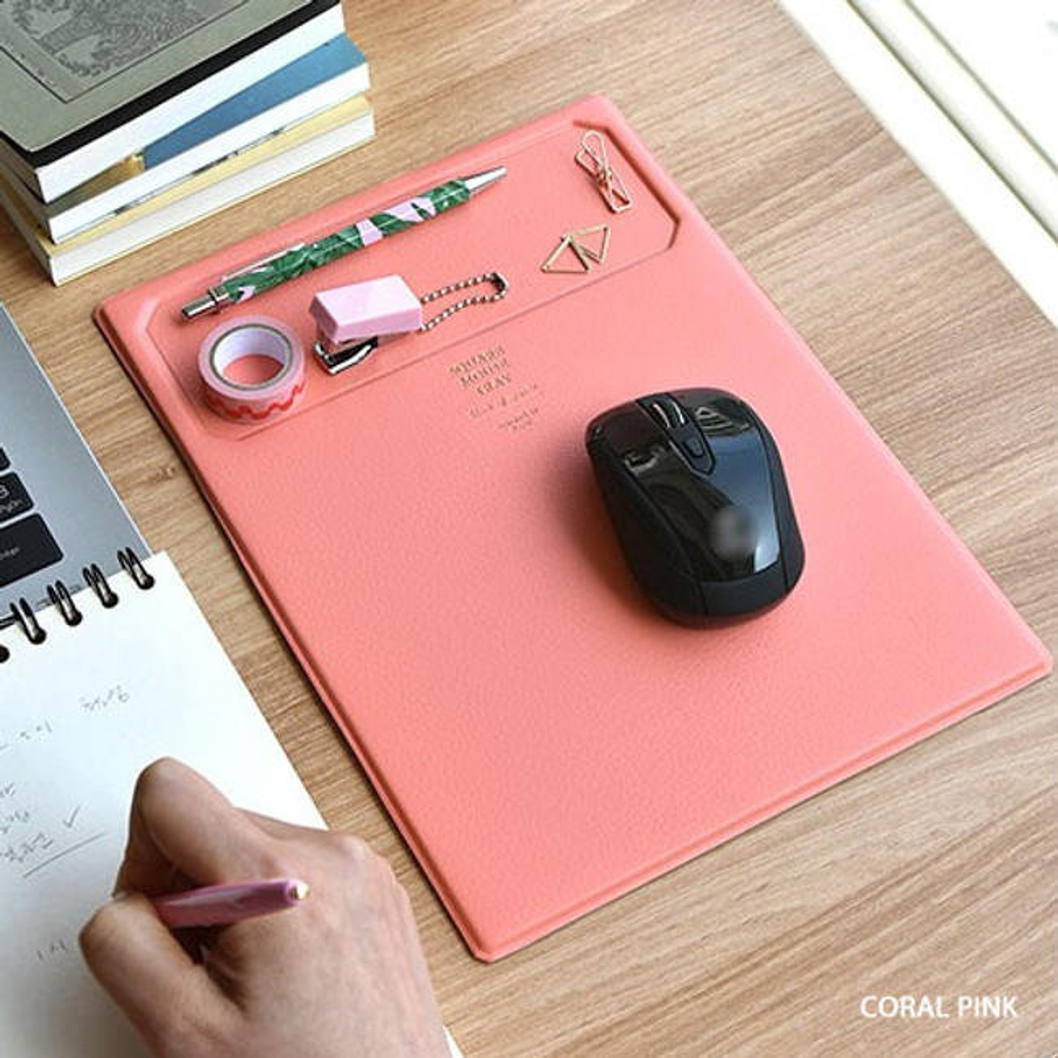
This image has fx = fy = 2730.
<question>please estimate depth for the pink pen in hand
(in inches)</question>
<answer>34.7</answer>
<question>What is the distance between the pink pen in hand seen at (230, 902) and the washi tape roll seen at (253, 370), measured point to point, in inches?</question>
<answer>10.6</answer>
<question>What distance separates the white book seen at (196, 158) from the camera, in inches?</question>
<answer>43.6</answer>
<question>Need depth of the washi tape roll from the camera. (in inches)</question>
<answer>42.4</answer>
